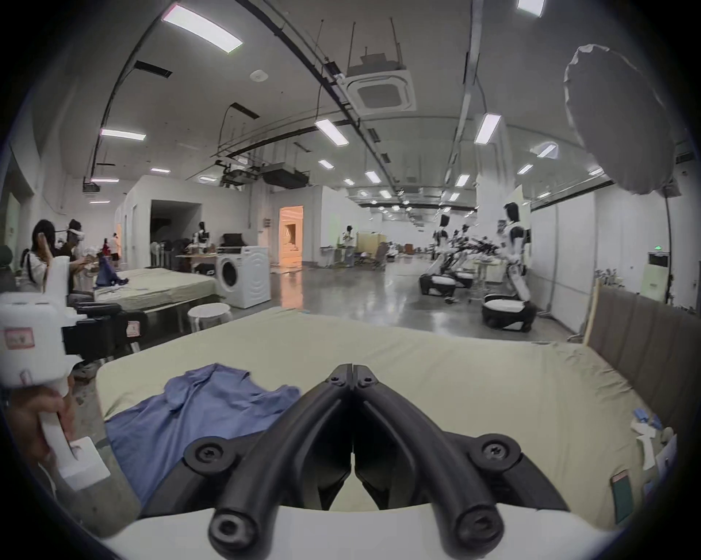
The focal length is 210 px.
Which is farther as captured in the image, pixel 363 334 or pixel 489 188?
pixel 489 188

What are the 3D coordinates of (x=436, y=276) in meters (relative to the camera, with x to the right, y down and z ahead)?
(1.639, -0.068, 3.735)

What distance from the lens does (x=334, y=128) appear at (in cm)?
366.9

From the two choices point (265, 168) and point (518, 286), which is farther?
point (265, 168)

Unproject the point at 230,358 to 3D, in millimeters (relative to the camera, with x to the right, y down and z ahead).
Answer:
(-448, 293, 663)

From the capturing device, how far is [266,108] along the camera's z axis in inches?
177.03

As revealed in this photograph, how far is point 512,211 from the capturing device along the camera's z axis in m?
1.966

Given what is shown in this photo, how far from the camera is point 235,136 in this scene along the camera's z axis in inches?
221.28

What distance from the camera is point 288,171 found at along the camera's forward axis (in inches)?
243.22

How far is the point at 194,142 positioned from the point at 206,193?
238.6 cm

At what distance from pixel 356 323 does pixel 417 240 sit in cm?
694.2

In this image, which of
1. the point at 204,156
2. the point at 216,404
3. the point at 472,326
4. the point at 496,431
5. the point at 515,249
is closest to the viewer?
the point at 496,431

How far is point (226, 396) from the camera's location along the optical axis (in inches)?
18.09

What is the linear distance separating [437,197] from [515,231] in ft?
22.309

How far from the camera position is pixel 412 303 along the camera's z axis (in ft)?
10.875

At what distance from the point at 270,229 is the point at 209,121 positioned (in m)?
4.905

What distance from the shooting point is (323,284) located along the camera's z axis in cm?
477.0

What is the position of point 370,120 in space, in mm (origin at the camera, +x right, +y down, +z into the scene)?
(647, -5314, 5543)

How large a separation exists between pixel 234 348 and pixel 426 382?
0.739 metres

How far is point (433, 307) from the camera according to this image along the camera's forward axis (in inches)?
122.07

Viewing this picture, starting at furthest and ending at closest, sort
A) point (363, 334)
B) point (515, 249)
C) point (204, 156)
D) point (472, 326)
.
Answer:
point (204, 156)
point (472, 326)
point (515, 249)
point (363, 334)

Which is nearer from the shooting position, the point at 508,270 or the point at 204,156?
the point at 508,270

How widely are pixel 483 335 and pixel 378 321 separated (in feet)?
4.172
